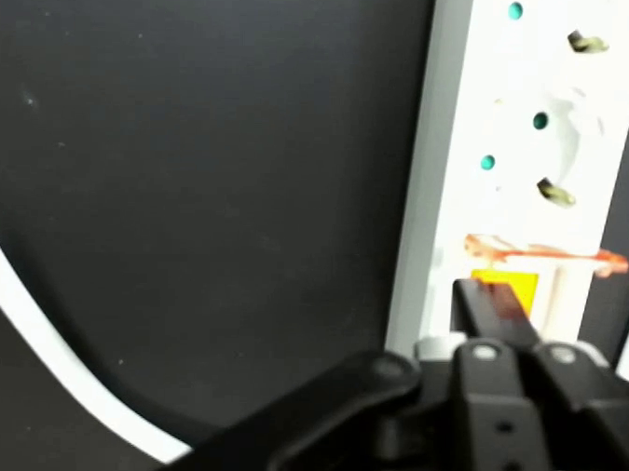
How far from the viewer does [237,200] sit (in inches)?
8.49

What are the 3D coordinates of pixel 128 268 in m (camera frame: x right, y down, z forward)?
(-0.058, 0.011, 0.219)

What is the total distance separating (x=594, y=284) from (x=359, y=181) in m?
0.093

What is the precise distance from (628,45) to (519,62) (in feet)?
0.098

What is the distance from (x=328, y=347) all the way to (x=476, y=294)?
88mm

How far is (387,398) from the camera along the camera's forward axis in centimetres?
11.2

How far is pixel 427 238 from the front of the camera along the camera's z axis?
0.640ft

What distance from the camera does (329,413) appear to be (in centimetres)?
10.7

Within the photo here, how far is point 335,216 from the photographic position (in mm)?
220

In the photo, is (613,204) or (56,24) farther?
(613,204)

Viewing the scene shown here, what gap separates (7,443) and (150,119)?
12.0cm

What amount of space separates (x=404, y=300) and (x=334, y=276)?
0.086ft

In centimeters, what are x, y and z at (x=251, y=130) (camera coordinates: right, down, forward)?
(-1.9, -3.2, 20.9)

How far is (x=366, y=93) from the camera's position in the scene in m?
0.209

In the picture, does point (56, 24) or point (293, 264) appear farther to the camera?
point (293, 264)

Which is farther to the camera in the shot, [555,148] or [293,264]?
[293,264]

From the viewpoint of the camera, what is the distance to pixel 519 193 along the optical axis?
19.6 cm

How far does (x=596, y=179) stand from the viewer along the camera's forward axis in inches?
7.56

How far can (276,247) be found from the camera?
0.221 meters

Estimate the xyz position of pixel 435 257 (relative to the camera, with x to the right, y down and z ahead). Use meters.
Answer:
(0.034, 0.006, 0.191)

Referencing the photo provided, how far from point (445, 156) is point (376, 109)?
0.034m
